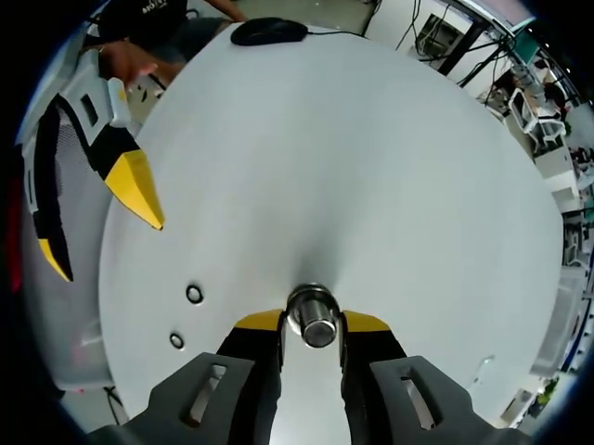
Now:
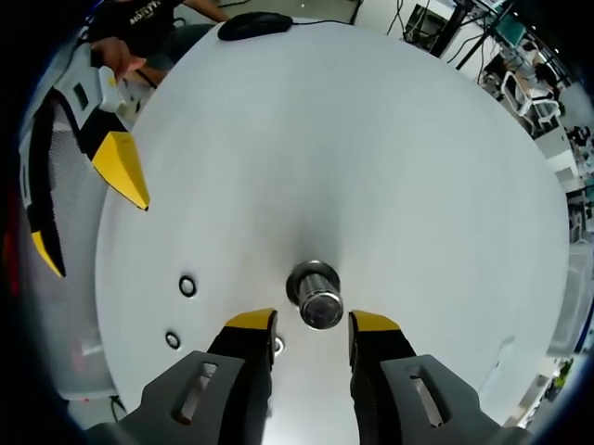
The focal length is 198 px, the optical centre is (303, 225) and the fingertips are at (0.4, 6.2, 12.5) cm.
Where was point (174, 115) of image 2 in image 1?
[183, 124]
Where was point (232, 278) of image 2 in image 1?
[237, 289]
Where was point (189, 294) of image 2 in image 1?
[196, 301]
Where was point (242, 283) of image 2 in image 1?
[246, 293]
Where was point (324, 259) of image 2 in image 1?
[323, 281]
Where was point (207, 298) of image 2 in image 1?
[213, 304]
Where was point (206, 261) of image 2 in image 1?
[213, 273]
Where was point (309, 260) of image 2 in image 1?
[310, 281]
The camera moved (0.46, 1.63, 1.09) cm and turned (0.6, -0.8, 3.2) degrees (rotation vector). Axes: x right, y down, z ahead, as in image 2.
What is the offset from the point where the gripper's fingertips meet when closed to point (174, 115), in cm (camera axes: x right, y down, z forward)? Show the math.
In image 1: (183, 124)
Lens distortion: too large to triangulate
Depth by eye ~ 15.3 cm
Right of the camera ~ -13.7 cm
Down from the camera ~ -11.8 cm
From the fingertips = (right, down, depth) - fingertips = (-13.7, -11.8, 15.3) - (0.4, 6.2, 12.5) = (-14.1, -18.0, 2.8) cm
Between the fingers? no
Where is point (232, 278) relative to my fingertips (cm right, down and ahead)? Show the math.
In image 1: (237, 289)
Lens distortion: small
With the camera's turn undone = (237, 289) rotated by (-0.6, 0.8, -3.2) degrees = (244, 295)
Parallax in y = 295 - 278 = 17 px
Pixels from centre = 295 - 225 = 70 px
Depth = (focal length * move down - pixels from centre * move ahead) / parallax = (198 * 1.63 - 70 * 1.09) / 17 = (322.74 - 76.3) / 17 = 246.44 / 17 = 14.5 cm
Right of the camera ~ -5.6 cm
Down from the camera ~ 4.2 cm
From the fingertips = (right, down, depth) - fingertips = (-5.6, 4.2, 14.5) - (0.4, 6.2, 12.5) = (-6.0, -2.0, 2.0) cm
Between the fingers? no
